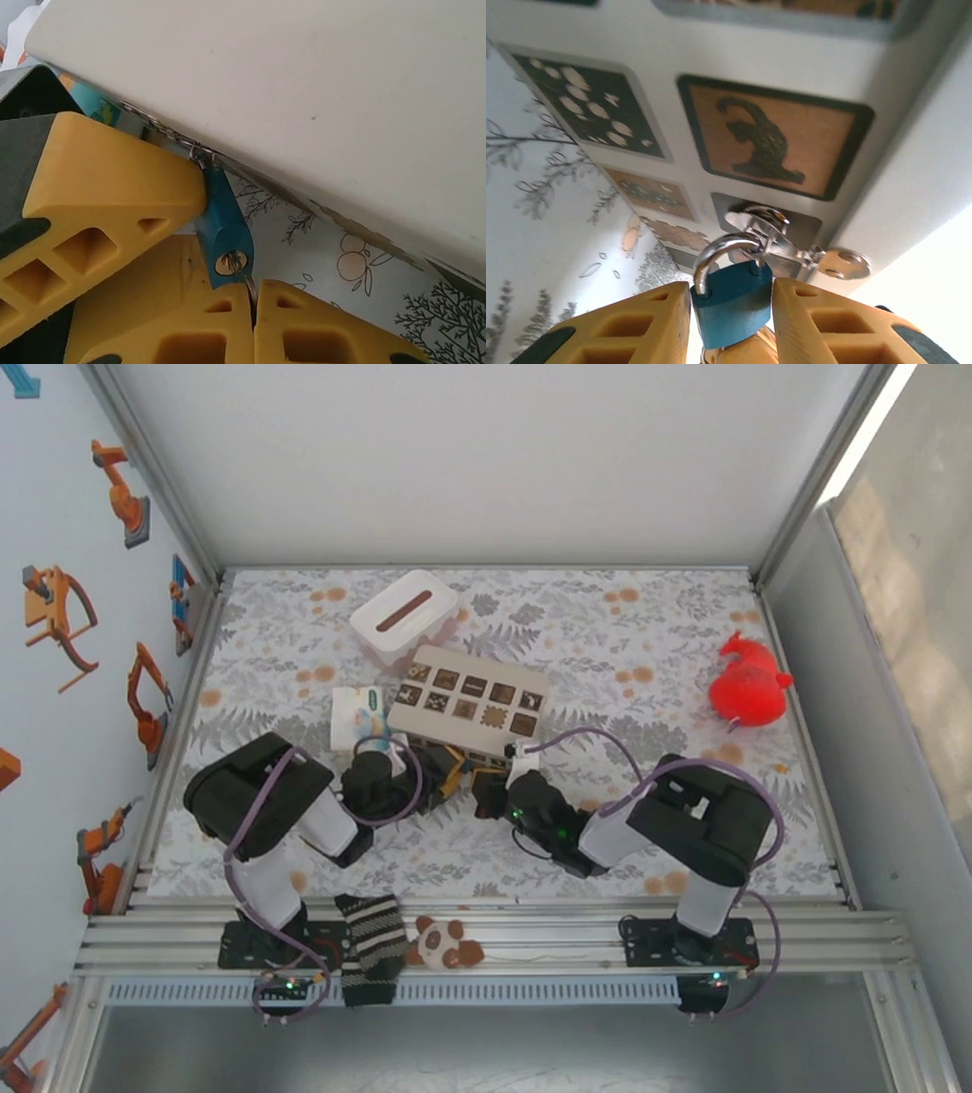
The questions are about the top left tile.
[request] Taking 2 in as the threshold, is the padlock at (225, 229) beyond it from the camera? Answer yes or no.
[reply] yes
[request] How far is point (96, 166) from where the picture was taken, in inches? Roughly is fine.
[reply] Maybe 4 in.
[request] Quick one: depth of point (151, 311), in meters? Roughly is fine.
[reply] That's 0.12 m.
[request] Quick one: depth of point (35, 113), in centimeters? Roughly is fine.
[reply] Its depth is about 17 cm.
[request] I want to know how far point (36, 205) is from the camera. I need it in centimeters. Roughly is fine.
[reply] 8 cm.
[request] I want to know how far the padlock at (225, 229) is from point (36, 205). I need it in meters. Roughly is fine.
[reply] It's about 0.04 m.
